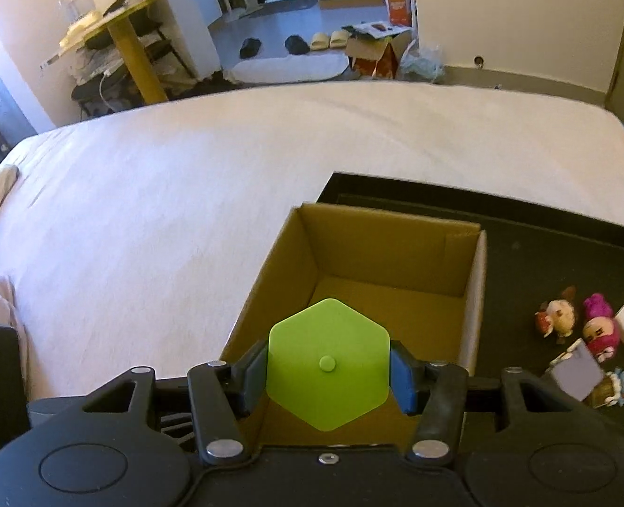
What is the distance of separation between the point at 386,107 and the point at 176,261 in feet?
1.234

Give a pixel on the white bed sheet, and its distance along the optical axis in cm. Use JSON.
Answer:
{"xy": [225, 179], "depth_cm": 48.2}

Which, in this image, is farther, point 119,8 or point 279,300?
point 119,8

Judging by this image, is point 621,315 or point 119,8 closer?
point 621,315

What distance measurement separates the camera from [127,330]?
0.366 metres

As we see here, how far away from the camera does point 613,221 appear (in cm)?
30.1

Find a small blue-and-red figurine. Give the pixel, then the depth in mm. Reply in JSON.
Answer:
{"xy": [619, 386], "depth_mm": 199}

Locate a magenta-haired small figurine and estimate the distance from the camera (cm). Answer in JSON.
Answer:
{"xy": [600, 329], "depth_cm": 22.5}

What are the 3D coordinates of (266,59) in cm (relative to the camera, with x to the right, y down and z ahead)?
(-25.2, -103.7, 167.1)

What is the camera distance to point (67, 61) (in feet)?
3.911

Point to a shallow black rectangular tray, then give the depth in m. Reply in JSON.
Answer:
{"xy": [600, 245], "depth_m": 0.296}

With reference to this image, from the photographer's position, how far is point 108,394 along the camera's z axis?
73 mm

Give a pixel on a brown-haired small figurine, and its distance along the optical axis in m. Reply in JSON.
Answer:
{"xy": [558, 320], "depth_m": 0.247}

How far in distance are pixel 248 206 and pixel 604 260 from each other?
432mm

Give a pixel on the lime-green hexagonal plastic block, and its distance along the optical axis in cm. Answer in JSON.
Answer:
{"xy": [328, 364], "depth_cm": 11.8}

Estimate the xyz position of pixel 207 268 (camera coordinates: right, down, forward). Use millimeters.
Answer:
(-120, 16, 392)

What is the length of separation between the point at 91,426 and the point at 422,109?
21.28 inches

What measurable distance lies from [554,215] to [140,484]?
1.301 feet

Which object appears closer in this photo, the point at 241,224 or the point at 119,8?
the point at 241,224

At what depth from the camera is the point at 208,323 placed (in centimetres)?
34.8

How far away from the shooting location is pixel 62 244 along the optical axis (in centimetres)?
50.7

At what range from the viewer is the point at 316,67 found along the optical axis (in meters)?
1.485

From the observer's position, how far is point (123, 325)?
37.1cm
